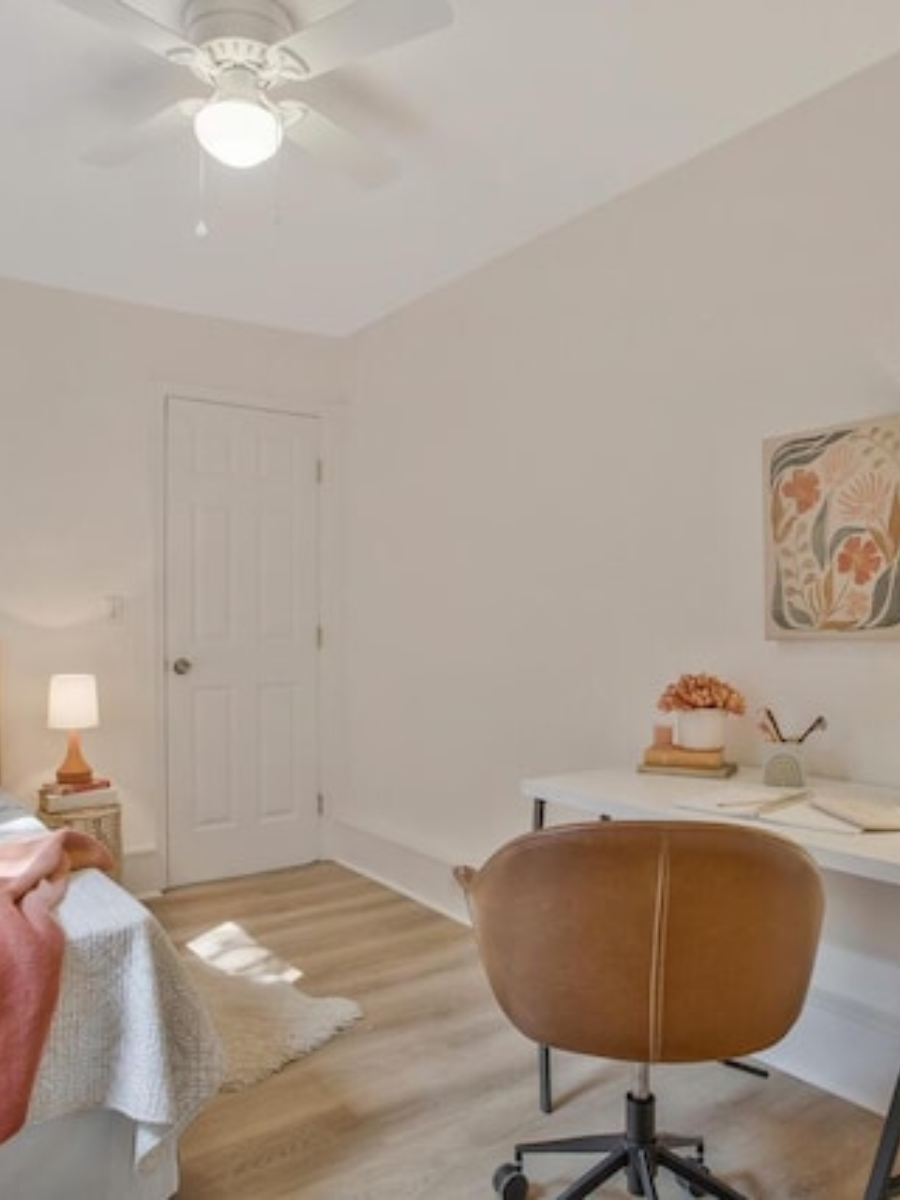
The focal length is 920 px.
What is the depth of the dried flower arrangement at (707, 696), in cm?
246.3
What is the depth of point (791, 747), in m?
2.276
